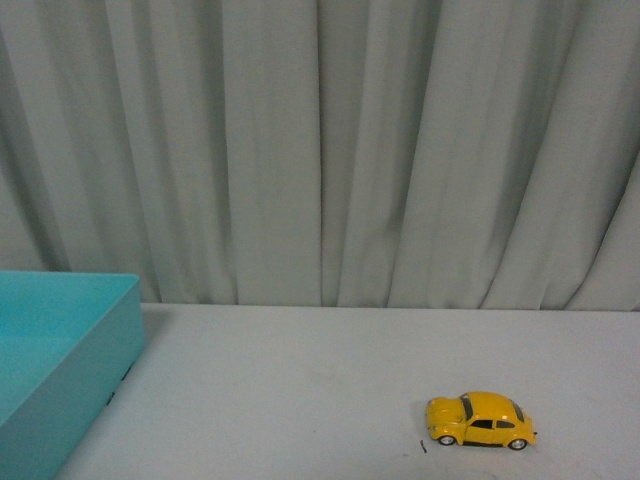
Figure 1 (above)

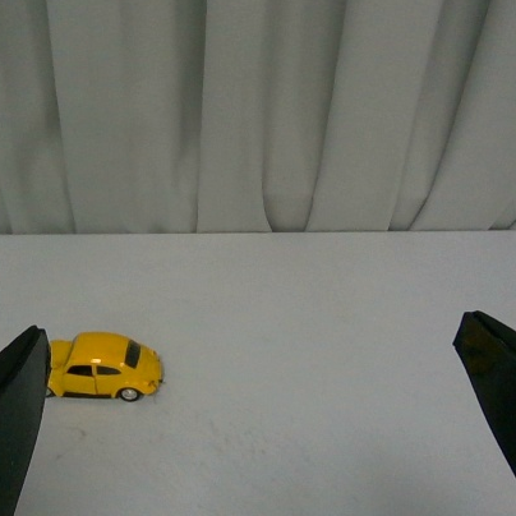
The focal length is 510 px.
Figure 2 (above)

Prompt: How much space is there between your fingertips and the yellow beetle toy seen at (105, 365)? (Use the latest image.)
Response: about 305 mm

